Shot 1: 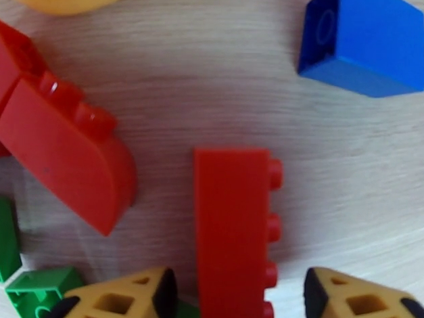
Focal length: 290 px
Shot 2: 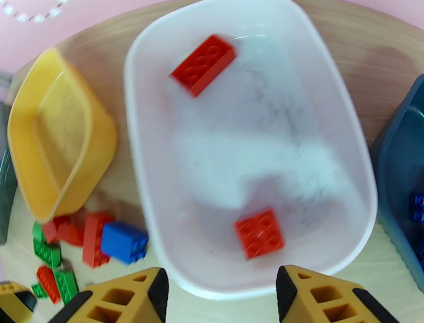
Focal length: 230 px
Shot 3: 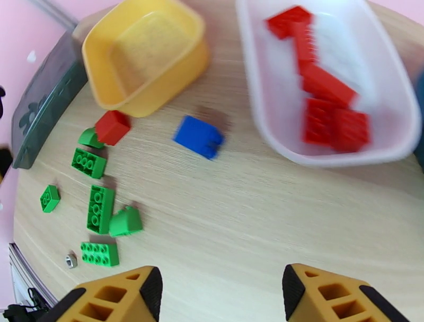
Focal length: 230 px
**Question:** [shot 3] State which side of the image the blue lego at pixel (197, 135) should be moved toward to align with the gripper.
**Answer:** right

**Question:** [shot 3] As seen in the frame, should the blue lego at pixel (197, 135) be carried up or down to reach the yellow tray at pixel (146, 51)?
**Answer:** up

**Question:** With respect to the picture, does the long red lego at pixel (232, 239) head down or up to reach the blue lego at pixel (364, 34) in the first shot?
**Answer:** up

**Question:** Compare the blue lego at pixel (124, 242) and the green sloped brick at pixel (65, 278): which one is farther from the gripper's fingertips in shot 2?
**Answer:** green sloped brick

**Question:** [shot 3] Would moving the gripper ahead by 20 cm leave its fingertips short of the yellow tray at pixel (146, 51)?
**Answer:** yes

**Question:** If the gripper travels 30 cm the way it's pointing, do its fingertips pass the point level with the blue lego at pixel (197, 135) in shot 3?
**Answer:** yes

